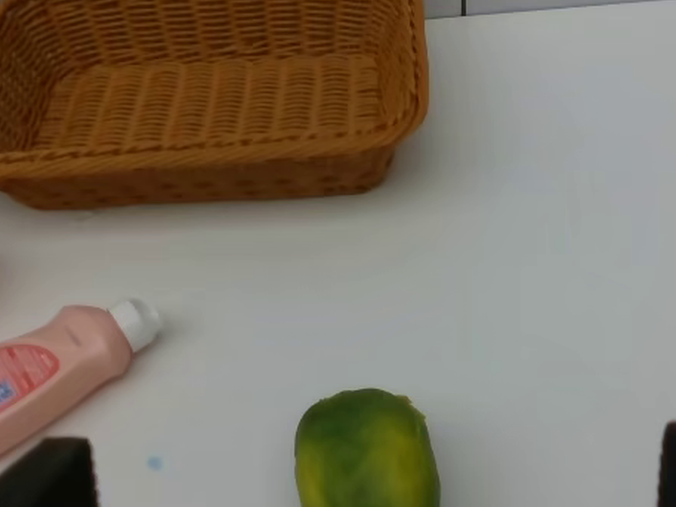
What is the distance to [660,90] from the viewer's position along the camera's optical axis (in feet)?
1.960

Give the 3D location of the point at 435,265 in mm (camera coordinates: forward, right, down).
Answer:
(511, 56, 7)

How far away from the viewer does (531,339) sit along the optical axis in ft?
1.530

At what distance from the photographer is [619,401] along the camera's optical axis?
0.434 metres

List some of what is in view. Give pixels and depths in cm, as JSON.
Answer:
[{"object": "green fruit", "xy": [370, 484], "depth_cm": 35.6}]

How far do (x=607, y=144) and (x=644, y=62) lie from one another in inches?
3.67

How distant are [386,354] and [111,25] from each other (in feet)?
1.126

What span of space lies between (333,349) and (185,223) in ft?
0.469

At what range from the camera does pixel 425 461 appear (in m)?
0.367

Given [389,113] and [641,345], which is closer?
[641,345]

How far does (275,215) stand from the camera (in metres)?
0.556

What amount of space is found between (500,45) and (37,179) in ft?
1.116

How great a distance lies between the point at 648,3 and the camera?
67.1cm

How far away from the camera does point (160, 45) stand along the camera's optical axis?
0.665 metres

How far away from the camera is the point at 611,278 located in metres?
0.489

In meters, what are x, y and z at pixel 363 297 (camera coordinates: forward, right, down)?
(0.500, 0.014, 0.025)

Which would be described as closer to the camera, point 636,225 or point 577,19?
point 636,225

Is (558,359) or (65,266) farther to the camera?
(65,266)
